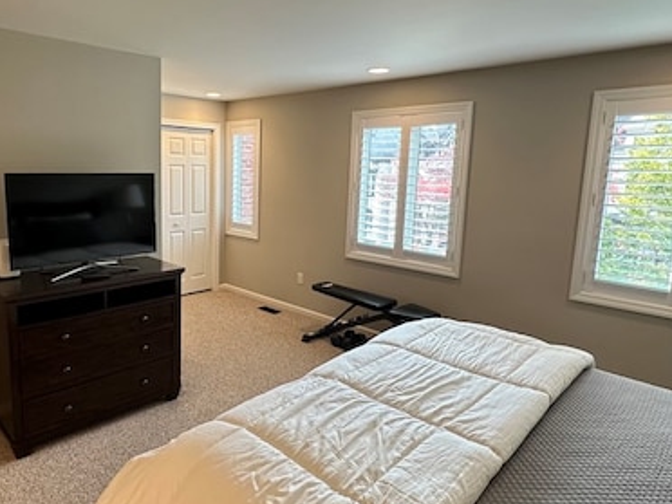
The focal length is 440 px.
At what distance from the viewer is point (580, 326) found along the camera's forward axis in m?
3.57

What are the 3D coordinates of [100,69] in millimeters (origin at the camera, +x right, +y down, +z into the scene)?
(-1606, -1244, 2693)

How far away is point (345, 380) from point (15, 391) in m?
1.71

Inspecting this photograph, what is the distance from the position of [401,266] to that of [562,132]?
159 cm

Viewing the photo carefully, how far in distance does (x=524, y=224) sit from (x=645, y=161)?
783mm

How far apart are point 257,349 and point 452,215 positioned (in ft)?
6.57

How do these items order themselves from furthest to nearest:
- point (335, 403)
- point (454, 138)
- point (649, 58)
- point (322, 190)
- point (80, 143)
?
point (322, 190), point (454, 138), point (649, 58), point (80, 143), point (335, 403)

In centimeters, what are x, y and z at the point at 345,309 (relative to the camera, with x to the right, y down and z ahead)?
(3, 56, 453)

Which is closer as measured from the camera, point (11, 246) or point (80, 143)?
point (11, 246)

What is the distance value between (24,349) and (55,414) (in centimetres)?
44

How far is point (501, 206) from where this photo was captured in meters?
3.75

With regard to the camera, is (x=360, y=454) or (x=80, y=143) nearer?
(x=360, y=454)

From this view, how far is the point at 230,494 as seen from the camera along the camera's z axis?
1186mm

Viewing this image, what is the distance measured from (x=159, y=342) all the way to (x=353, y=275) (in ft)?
7.37

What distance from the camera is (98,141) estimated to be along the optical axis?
2760mm

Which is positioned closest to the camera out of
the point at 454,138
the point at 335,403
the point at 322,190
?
the point at 335,403

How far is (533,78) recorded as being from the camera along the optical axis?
3.52 m

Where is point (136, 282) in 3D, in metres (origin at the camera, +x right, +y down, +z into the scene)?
(-1.23, 0.19, 2.52)

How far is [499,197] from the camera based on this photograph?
375 cm

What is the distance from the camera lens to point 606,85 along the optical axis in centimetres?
328

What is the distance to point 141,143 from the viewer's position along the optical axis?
302 centimetres

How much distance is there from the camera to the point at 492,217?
12.5ft

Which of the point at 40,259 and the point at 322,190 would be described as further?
the point at 322,190
